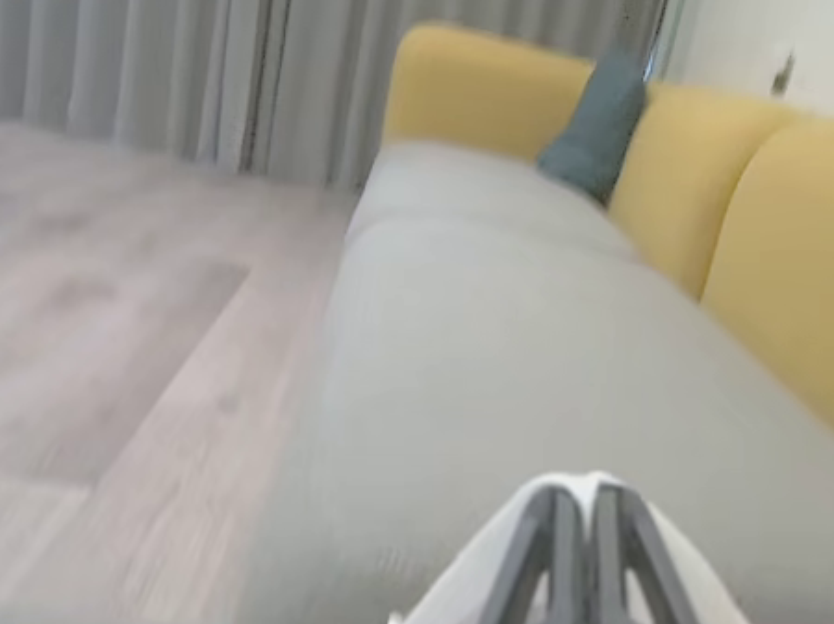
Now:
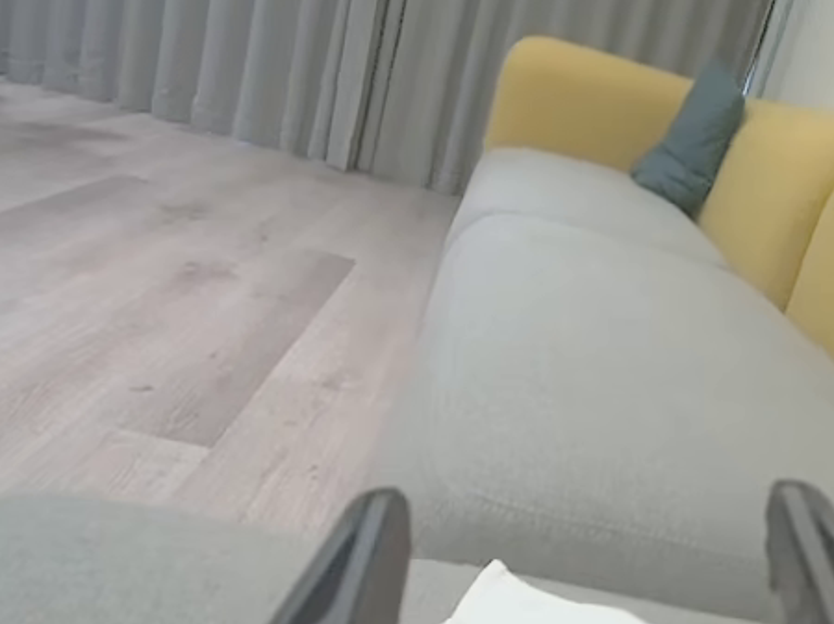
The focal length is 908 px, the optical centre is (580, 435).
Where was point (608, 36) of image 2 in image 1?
[506, 20]
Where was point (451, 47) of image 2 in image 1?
[342, 38]
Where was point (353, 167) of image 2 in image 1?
[245, 167]
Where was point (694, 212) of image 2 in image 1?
[602, 201]
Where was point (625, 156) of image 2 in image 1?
[530, 145]
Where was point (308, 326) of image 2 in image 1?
[201, 343]
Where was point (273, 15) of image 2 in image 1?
[150, 12]
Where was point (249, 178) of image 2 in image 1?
[133, 185]
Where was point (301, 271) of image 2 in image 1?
[192, 283]
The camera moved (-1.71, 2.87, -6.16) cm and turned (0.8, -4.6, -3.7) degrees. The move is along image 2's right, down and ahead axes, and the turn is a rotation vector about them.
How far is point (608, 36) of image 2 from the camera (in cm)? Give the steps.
In image 1: (506, 20)
Lens distortion: small
With the camera's turn undone = (506, 20) rotated by (-0.8, 4.6, 3.7) degrees = (606, 35)
Parallax in x = 606 - 608 = -2 px, too small to triangulate
Depth by eye ≈ 353.4 cm
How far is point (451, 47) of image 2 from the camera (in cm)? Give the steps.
In image 1: (342, 38)
Lens distortion: small
With the camera's turn undone = (342, 38) rotated by (-0.8, 4.6, 3.7) degrees = (445, 47)
Parallax in x = 445 - 451 = -6 px, too small to triangulate
Depth by eye ≈ 351.4 cm
